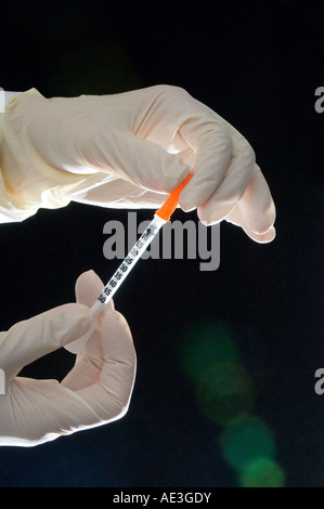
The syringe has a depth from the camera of 48.9 cm.
